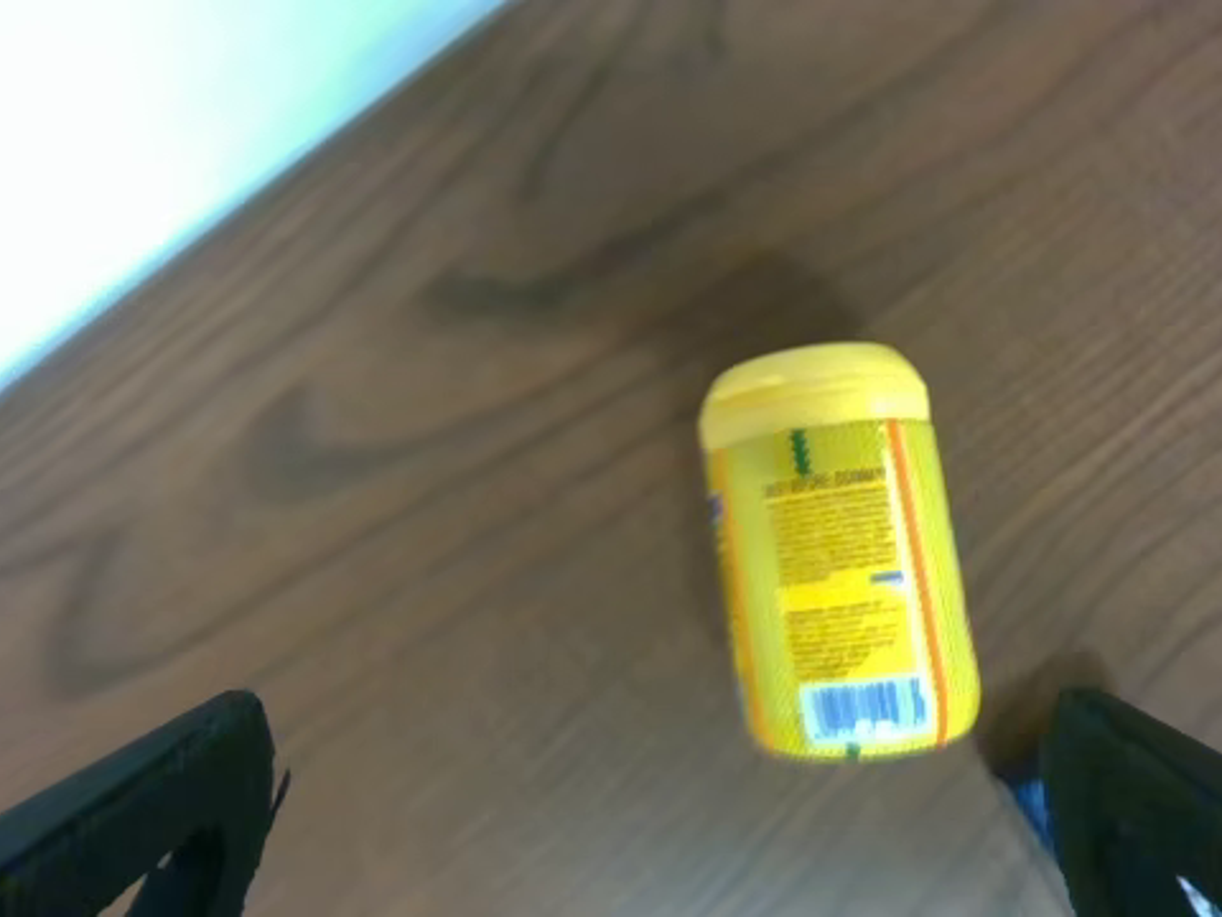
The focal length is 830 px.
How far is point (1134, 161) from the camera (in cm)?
24.2
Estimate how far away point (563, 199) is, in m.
0.26
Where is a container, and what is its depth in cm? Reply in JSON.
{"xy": [851, 648], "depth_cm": 18.0}
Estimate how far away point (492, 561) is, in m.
0.25
